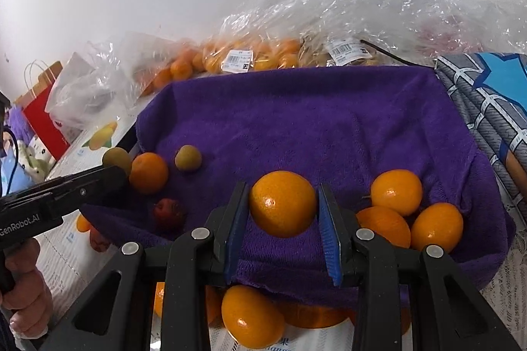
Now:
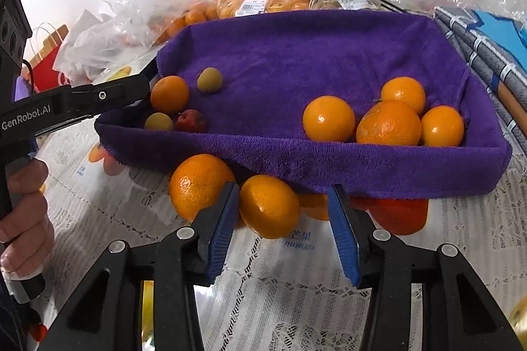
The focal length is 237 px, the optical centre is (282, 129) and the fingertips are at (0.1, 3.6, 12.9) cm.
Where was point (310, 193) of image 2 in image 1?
[293, 308]
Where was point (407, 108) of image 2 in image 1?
[399, 214]
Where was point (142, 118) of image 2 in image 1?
[121, 200]
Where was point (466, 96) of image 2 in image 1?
[470, 180]
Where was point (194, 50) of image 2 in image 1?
[177, 112]
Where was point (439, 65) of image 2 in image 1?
[441, 137]
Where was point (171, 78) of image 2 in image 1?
[149, 156]
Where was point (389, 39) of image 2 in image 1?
[385, 101]
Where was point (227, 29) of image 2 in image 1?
[210, 90]
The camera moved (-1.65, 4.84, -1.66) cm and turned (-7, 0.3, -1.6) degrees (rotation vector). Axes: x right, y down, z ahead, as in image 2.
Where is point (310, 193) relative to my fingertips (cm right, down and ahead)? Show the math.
In image 1: (293, 308)
Lens distortion: too large to triangulate
Depth ≈ 14.2 cm
Right of the camera ≈ 1.7 cm
Down from the camera ≈ 4.0 cm
From the fingertips = (right, down, depth) − fingertips = (1.7, 4.0, 14.2) − (0.1, 3.6, 12.9) = (1.6, 0.4, 1.3) cm
Is that point where the fingertips would close? maybe
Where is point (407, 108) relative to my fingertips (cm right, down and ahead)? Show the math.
In image 1: (399, 214)
Lens distortion: too large to triangulate
Depth ≈ 12.9 cm
Right of the camera ≈ 7.6 cm
Down from the camera ≈ -1.3 cm
From the fingertips = (right, down, depth) − fingertips = (7.6, -1.3, 12.9) − (0.1, 3.6, 12.9) = (7.5, -4.9, 0.0) cm
Is that point where the fingertips would close? no
